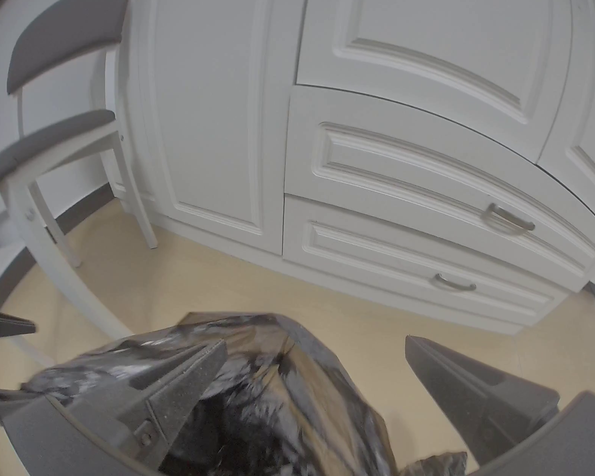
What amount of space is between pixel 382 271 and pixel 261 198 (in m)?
0.30

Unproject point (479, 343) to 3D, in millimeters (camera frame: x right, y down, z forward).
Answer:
(520, 304, 377)

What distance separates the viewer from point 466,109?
0.18 m

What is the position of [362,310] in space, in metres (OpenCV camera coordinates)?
(0.167, 0.188, 0.472)

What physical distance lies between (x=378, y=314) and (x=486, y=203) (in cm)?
36.1

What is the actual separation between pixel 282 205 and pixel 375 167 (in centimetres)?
19.2

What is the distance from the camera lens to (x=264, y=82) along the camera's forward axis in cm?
25.9

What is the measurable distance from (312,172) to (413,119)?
0.17 metres

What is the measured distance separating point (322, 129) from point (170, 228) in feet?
2.01

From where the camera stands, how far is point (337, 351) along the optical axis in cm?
39.0

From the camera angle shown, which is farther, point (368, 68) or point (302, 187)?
point (302, 187)

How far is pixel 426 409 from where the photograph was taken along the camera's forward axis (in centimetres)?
27.3

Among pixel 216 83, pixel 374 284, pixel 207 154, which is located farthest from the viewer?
pixel 374 284

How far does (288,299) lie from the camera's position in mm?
489

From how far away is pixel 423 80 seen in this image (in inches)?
7.24

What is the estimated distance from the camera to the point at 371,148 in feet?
0.85

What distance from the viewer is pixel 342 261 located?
0.42 m

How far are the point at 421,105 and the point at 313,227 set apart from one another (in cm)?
28.3

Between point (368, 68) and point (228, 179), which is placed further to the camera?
point (228, 179)

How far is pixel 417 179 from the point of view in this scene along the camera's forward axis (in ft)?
0.84

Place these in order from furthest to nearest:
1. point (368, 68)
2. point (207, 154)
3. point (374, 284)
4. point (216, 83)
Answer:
point (374, 284) → point (207, 154) → point (216, 83) → point (368, 68)

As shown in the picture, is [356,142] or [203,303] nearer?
[356,142]

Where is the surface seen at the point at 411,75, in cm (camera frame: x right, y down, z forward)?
(14.4, -21.5, 18.6)
